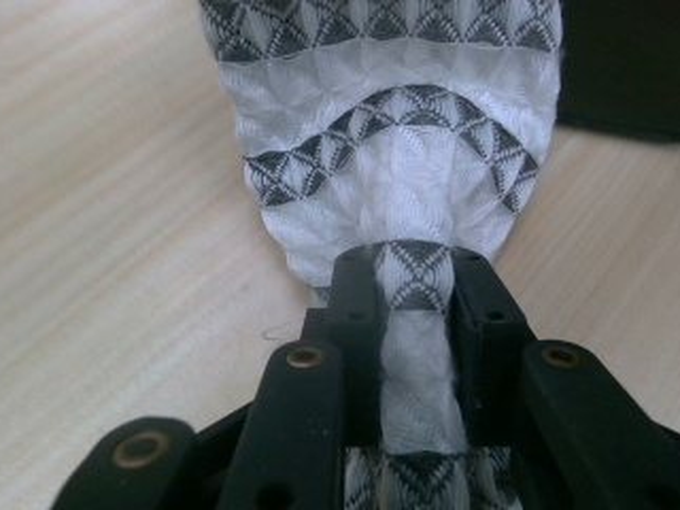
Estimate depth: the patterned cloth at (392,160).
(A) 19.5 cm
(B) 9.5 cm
B
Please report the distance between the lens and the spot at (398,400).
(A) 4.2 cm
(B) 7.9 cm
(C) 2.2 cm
B
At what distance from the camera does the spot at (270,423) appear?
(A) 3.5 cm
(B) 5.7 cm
B
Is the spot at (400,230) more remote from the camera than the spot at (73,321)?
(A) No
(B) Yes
A
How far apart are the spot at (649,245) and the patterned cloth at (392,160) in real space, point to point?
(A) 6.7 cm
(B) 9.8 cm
B
